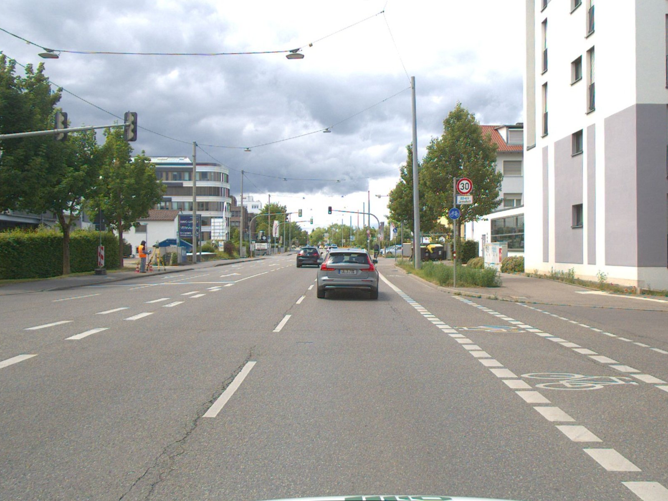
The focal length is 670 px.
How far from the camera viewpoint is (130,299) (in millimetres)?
19176

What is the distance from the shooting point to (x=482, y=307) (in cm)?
1712

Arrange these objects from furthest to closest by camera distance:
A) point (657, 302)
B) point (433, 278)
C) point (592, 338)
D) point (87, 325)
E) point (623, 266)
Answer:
point (433, 278), point (623, 266), point (657, 302), point (87, 325), point (592, 338)

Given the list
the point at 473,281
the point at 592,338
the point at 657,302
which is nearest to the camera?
the point at 592,338

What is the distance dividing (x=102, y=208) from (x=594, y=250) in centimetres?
2575

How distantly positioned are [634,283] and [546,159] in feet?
34.1

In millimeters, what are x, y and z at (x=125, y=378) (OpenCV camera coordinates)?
(-2354, 1374, 7723)

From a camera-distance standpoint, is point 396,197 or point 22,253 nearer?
point 22,253

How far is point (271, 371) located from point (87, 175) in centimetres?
3113

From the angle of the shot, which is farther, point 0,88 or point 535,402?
point 0,88

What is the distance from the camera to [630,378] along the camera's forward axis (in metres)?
7.80

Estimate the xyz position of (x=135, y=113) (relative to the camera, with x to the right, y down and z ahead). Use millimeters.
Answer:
(-7053, -4636, 24301)

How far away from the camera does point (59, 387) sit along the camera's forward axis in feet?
24.0

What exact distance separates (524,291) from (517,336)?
38.5 ft

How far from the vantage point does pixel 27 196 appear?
31.4m

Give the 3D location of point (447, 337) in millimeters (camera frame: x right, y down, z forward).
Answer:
(1905, 1389, 11277)

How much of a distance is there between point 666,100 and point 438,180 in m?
9.75

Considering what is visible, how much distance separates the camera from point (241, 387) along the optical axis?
7.43m

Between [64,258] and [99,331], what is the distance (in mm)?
27543

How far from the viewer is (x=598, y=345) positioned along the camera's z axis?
34.4 ft

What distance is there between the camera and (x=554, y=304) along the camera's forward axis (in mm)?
18199

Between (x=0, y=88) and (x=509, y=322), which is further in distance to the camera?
(x=0, y=88)

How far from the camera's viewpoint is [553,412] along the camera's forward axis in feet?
20.0
